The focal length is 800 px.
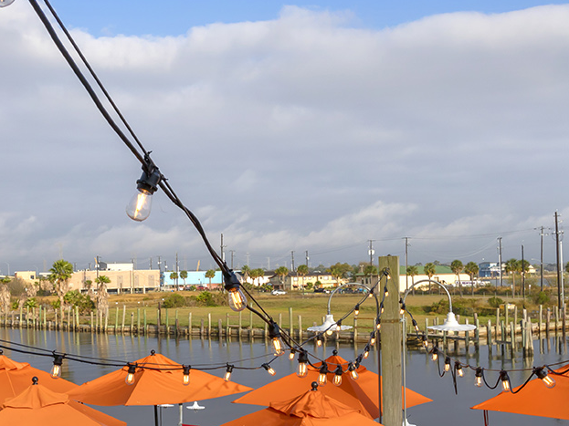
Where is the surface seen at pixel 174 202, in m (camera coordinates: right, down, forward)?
(-0.72, -0.07, 5.15)

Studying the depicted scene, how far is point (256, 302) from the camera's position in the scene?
9137mm

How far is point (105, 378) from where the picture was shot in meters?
12.0

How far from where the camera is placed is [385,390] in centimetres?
916

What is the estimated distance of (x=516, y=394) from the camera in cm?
1084

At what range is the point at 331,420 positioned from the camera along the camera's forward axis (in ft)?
23.8

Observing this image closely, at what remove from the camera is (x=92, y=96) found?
4014 millimetres

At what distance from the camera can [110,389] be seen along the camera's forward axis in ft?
37.3

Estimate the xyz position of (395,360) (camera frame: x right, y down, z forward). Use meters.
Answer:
(1.20, 1.65, 9.17)

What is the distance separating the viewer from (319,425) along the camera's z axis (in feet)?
23.4

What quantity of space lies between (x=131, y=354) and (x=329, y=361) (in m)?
62.8

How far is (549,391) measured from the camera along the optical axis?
10.8 meters

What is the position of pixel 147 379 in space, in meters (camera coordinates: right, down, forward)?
(-2.00, 2.44, 11.42)
